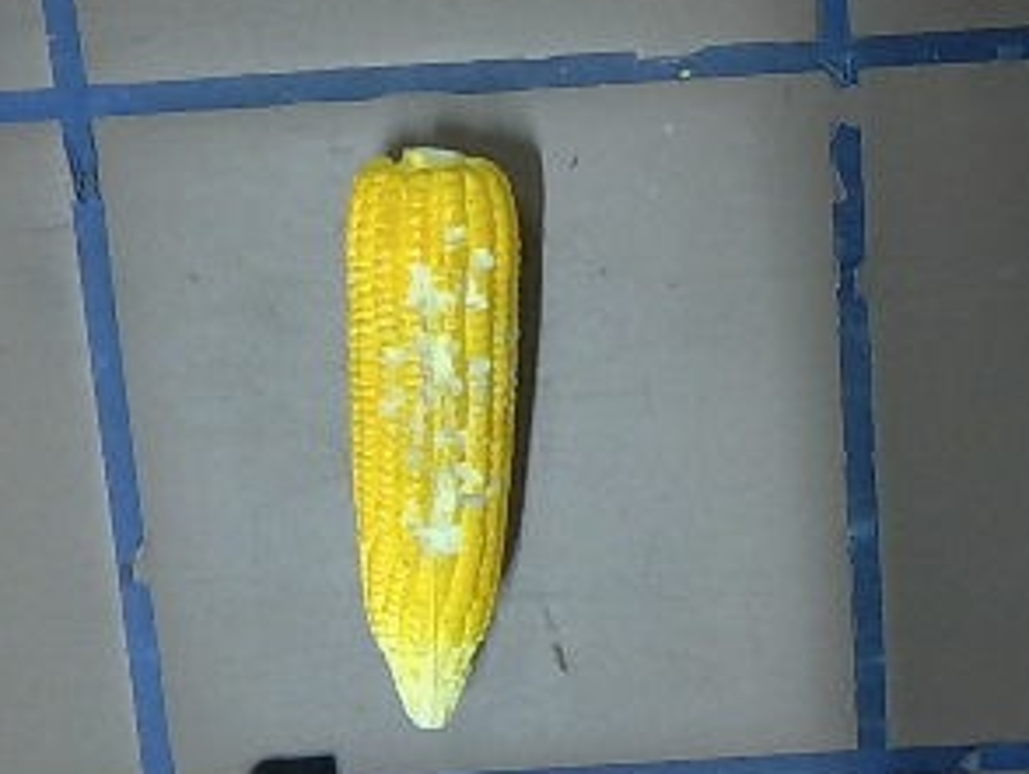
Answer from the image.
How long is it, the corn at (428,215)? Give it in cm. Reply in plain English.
In real life, the corn at (428,215) is about 18.3 cm long.
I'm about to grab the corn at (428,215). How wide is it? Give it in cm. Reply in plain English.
The width across the corn at (428,215) works out to 4.8 cm.
